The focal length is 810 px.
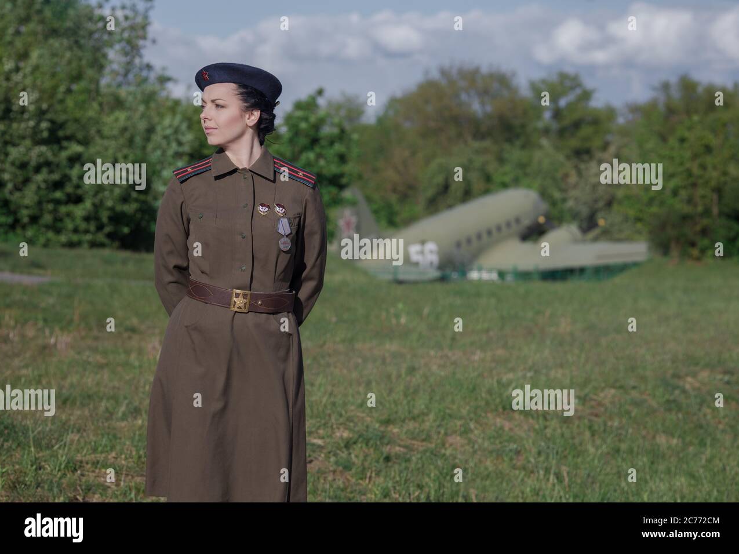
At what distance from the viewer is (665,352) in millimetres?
14936

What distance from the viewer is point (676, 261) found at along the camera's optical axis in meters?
46.0

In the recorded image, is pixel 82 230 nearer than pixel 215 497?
No

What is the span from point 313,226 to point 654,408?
26.4 ft

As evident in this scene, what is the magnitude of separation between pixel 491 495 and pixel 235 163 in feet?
14.0

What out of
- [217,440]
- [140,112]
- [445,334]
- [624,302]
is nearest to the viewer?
[217,440]

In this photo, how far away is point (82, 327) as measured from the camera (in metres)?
14.5

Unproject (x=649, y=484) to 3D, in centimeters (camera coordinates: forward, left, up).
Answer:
(780, -271, -200)

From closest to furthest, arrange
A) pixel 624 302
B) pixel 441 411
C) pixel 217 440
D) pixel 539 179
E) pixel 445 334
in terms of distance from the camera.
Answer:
pixel 217 440 < pixel 441 411 < pixel 445 334 < pixel 624 302 < pixel 539 179

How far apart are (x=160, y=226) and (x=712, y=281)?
35.9m

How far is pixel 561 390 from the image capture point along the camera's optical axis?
453 inches

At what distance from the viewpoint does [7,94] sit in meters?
34.2

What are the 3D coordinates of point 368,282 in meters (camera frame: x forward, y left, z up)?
(28.13, 0.04, -0.19)

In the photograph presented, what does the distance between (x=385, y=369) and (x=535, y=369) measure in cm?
249

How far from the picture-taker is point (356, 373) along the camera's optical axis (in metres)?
11.7

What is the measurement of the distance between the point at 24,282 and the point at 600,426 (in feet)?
45.9

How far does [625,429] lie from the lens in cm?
1005

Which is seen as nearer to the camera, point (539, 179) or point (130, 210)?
point (130, 210)

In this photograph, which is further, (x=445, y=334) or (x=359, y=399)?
(x=445, y=334)

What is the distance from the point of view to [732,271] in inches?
1661

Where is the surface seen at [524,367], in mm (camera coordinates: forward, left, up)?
(12969, -2486, -1448)

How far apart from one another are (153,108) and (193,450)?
49744 mm

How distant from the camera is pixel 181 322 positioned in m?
4.46
